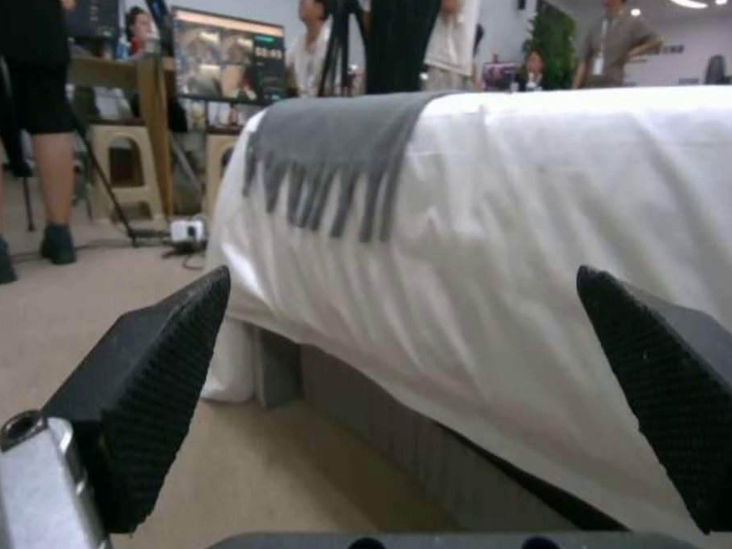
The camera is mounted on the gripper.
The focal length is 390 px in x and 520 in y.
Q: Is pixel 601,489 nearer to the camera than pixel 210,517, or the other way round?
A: Pixel 601,489, it seems.
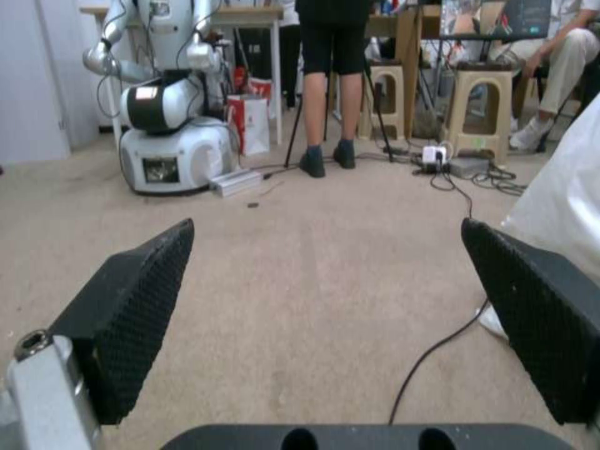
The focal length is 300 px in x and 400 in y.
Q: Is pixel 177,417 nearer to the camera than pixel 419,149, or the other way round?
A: Pixel 177,417, it seems.
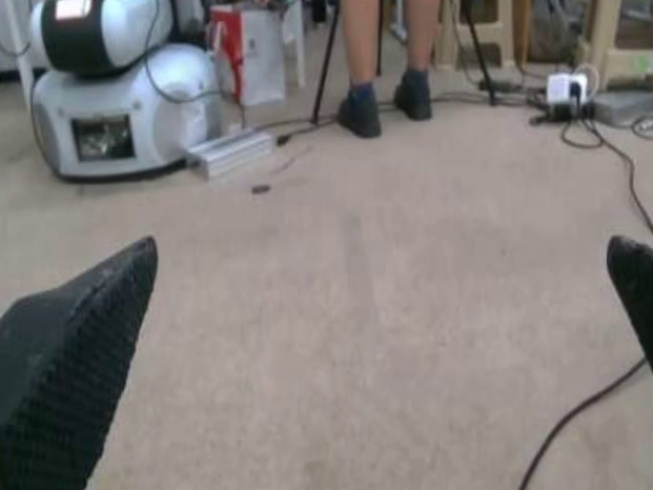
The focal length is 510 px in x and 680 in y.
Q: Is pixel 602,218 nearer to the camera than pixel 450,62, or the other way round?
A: Pixel 602,218, it seems.
